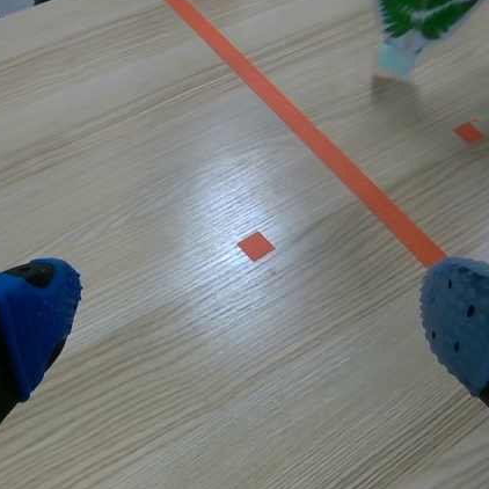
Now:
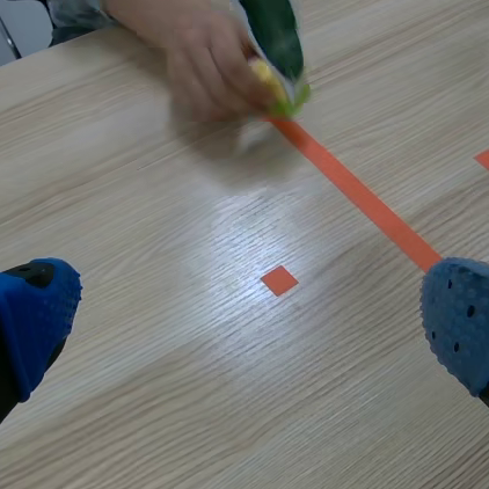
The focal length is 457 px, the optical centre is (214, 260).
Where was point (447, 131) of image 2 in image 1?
[428, 103]
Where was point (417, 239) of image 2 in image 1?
[394, 208]
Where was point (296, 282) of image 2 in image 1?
[272, 247]
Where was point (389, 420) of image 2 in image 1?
[360, 382]
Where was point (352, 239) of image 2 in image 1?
[330, 207]
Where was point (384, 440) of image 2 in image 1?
[353, 402]
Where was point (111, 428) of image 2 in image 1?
[84, 388]
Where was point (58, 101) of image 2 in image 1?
[36, 63]
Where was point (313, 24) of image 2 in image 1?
out of view
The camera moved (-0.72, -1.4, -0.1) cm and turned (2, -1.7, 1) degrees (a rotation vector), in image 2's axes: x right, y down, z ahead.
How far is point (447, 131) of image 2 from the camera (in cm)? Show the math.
In image 1: (428, 103)
Lens distortion: small
With the camera's turn undone = (428, 103) rotated by (-2, 1.7, -1) degrees = (440, 115)
Shift in y = 115 − 131 = -16 px
Pixels from centre = 115 − 260 = -145 px
Depth = (focal length × move down − pixels from centre × move ahead) ÷ shift = (457 × (-1.4) − (-145) × (-0.1)) ÷ (-16) = (-639.8 − 14.5) ÷ (-16) = -654.3 ÷ (-16) = 40.9 cm
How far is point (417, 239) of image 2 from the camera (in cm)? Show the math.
In image 1: (394, 208)
Lens distortion: small
With the camera's turn undone = (394, 208) rotated by (-2, 1.7, -1) degrees = (408, 220)
Shift in y = 220 − 239 = -19 px
Pixels from centre = 220 − 260 = -40 px
Depth = (focal length × move down − pixels from centre × move ahead) ÷ shift = (457 × (-1.4) − (-40) × (-0.1)) ÷ (-19) = (-639.8 − 4) ÷ (-19) = -643.8 ÷ (-19) = 33.9 cm
